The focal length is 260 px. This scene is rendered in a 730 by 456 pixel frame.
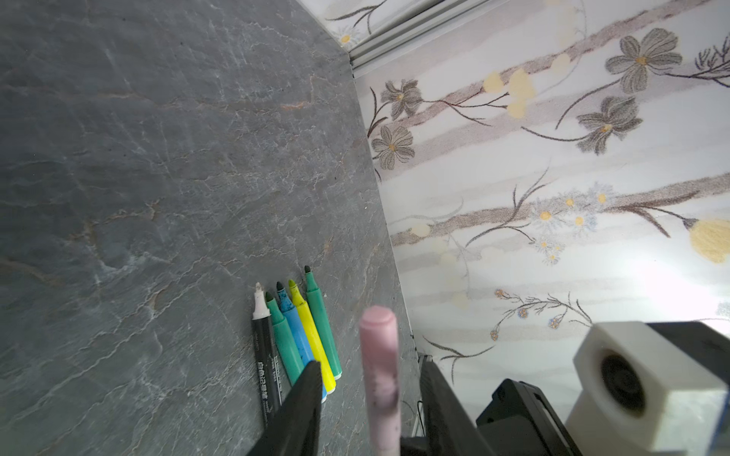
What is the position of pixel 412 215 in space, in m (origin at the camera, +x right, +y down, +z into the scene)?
(0.098, -0.023, 0.635)

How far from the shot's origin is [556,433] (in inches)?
5.34

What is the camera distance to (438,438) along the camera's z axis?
6.1 cm

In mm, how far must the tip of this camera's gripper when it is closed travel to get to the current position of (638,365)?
94

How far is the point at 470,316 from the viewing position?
62.5 cm

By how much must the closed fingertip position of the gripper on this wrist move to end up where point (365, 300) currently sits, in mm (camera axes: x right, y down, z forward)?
(-11, 60, 310)

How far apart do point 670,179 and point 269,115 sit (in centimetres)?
68.1

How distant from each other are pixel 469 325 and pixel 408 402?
0.781 feet

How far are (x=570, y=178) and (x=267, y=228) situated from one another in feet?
1.879

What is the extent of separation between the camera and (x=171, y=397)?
0.152 meters

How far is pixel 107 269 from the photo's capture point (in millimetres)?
137

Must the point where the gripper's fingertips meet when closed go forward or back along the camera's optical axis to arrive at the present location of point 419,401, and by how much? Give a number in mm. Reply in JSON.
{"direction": "back", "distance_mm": 23}

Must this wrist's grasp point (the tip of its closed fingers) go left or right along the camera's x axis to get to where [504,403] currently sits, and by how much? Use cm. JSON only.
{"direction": "right", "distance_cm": 8.1}

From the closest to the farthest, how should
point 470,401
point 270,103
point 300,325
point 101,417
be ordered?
point 101,417
point 300,325
point 270,103
point 470,401

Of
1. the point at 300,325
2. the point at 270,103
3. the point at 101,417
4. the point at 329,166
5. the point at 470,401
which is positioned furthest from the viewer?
the point at 470,401

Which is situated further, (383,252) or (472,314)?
(472,314)

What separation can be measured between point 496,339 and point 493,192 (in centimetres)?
32.9

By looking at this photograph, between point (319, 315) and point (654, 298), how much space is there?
2.134 feet

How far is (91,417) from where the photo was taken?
0.122 m

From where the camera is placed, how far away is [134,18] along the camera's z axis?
17.2cm

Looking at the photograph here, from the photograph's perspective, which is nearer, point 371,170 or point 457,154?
point 371,170

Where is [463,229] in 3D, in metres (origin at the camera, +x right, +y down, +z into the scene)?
(0.212, 0.010, 0.599)

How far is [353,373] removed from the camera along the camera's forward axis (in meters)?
0.332

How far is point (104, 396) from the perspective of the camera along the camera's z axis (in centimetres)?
12.7

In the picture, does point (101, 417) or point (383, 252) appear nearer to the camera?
point (101, 417)

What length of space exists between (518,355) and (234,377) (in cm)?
63.4

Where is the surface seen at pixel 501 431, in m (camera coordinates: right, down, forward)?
(0.066, 0.100, 0.132)
